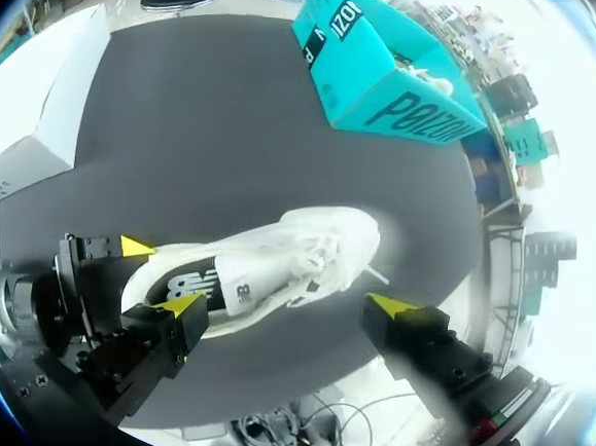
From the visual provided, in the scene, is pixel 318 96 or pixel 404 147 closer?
pixel 318 96

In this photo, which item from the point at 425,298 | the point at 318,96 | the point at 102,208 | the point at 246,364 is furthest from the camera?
the point at 425,298

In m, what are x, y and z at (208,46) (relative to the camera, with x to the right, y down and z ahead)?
(-0.147, -0.298, 0.252)

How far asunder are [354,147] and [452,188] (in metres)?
0.351

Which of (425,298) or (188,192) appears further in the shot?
(425,298)

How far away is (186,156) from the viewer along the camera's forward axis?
9.08 inches

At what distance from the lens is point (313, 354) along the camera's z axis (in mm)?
266

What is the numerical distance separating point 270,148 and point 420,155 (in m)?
0.350

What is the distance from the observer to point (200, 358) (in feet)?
0.680

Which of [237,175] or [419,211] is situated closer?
[237,175]

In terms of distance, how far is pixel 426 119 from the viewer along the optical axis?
311mm

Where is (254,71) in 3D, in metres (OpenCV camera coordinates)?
(-0.067, -0.242, 0.281)

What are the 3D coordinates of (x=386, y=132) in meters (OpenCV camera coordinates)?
(0.167, -0.169, 0.357)

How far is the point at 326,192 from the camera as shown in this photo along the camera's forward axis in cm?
30.3

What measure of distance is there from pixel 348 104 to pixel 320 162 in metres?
0.096

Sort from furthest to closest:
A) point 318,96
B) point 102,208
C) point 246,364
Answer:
point 318,96 > point 246,364 > point 102,208

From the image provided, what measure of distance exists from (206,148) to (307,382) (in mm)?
354

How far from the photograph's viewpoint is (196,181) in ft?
0.764

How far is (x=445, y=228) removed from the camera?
431mm

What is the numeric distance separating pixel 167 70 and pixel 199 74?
0.181ft

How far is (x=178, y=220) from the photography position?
0.723ft

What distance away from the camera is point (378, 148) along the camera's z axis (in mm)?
360

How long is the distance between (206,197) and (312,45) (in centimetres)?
31.8
